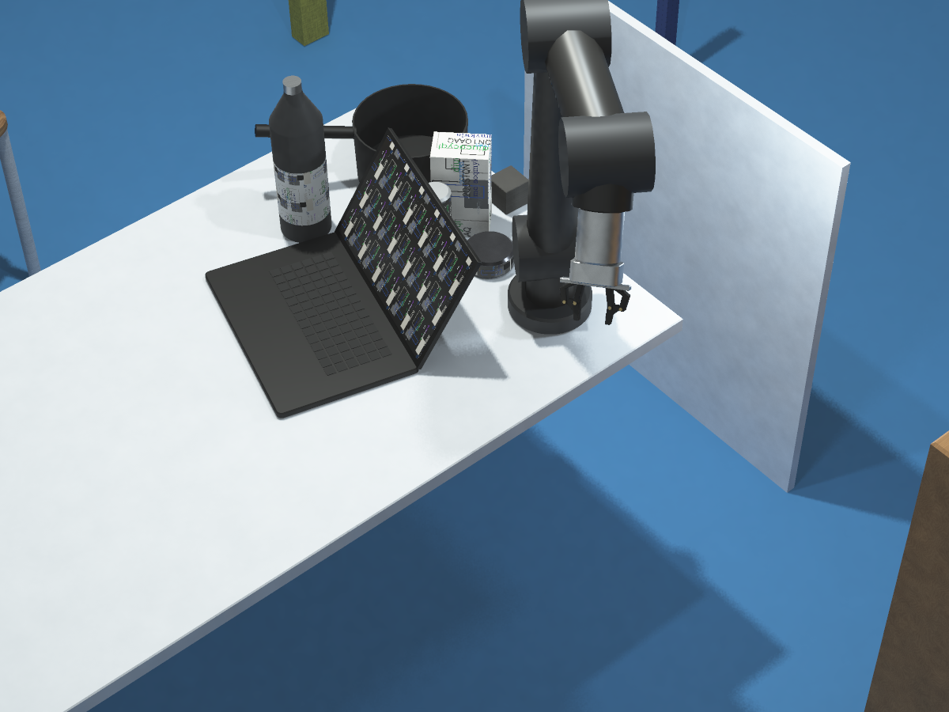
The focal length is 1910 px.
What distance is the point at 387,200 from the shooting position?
312.7 cm

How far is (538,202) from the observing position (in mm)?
2895

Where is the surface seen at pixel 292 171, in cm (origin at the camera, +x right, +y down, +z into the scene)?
(-29.9, -30.3, 313.1)

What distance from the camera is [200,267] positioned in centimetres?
320.7

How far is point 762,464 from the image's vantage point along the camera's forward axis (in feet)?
12.419

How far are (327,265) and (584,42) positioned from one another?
779 millimetres

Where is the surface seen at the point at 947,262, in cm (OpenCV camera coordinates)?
(104.5, -20.7, 421.4)

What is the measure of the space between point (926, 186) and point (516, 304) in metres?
1.652

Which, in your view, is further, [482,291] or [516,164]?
[516,164]

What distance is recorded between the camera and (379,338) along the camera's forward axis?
3.070m

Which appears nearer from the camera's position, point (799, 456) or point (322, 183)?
point (322, 183)

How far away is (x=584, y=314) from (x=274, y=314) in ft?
1.659

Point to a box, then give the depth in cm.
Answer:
(465, 177), 315.4 cm

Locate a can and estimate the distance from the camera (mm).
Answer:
(493, 253), 3172 mm

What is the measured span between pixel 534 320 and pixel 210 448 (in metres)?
0.557

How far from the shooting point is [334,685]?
3.463 meters

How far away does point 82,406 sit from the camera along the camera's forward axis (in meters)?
2.991

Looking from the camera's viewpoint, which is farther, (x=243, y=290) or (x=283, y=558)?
(x=243, y=290)

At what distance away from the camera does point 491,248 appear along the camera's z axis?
10.438 feet
